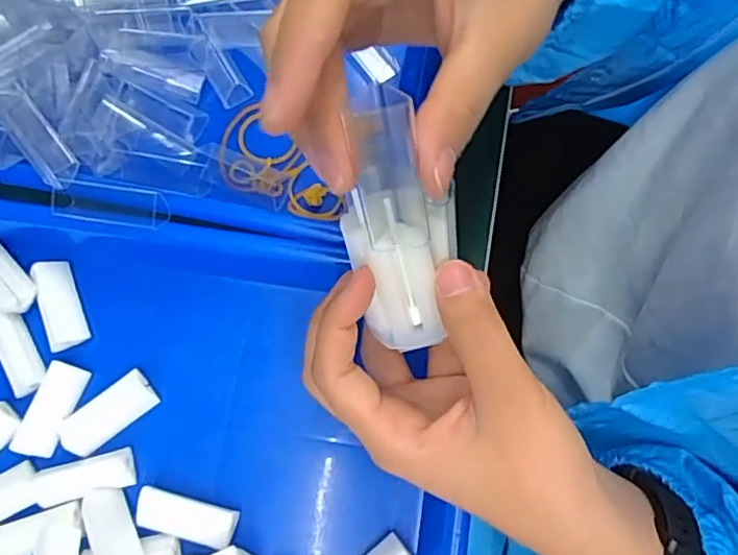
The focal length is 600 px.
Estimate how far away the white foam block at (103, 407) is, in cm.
30.4
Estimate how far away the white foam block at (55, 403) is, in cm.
30.0
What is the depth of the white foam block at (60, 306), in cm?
31.7
